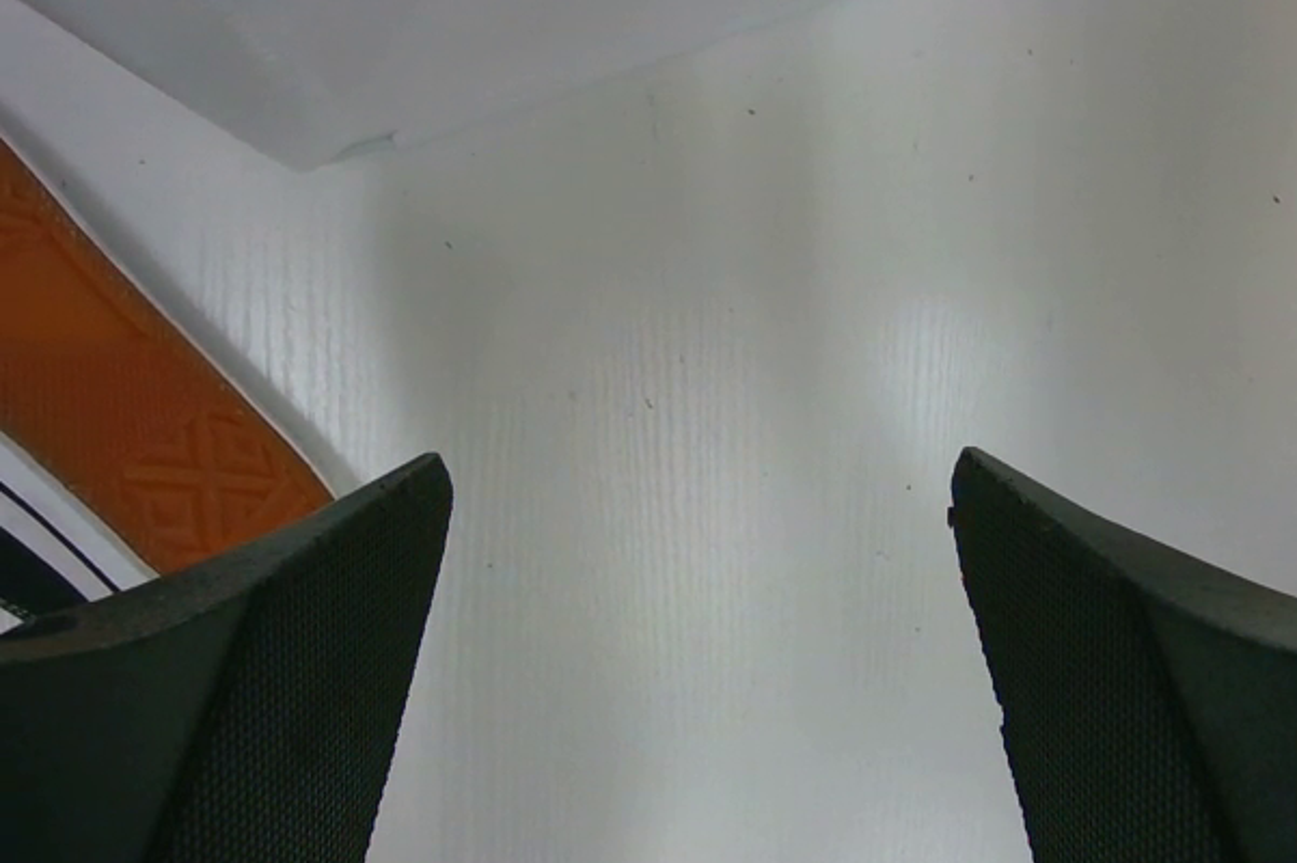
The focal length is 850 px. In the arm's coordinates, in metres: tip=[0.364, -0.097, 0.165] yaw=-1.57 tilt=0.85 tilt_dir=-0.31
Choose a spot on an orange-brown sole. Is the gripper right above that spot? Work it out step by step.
Orange-brown sole: at (113, 402)
Going straight down, the gripper lands at: (552, 384)
Error right in the image ≈ -0.119 m
Error up in the image ≈ 0.004 m
Image right, in the arm's axes = (cos(yaw), sin(yaw)) = (cos(-1.57), sin(-1.57)) = (0.001, -1.000)
Image up, in the arm's axes = (-sin(yaw), cos(yaw)) = (1.000, 0.001)
Move = error right × image right + error up × image up = -0.119 × (0.001, -1.000) + 0.004 × (1.000, 0.001) = (0.004, 0.119) m
New position = tip + move = (0.364, -0.097) + (0.004, 0.119) = (0.368, 0.022) m
Distance to move = √(0.004² + 0.119²) = 0.119 m
Lined up (within 0.02 m)? 0.119 ≥ 0.02, so no
